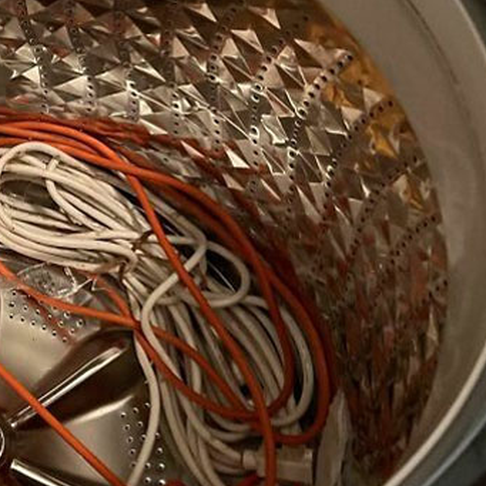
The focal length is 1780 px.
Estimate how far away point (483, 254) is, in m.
0.994
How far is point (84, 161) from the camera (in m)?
1.281
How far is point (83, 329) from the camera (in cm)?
126.9
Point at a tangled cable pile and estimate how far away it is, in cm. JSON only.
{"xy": [36, 213], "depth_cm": 128.1}
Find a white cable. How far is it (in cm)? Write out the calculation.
Position in the image: (158, 300)
Endpoints: (13, 146), (298, 473)
Size in pixels = √((298 - 13)² + (473 - 146)²) = 434 px
Physical size ≈ 30.6 cm
Distance from the camera = focal length · physical size / size in pixels = 1780 · 30.6 / 434 = 125.5 cm
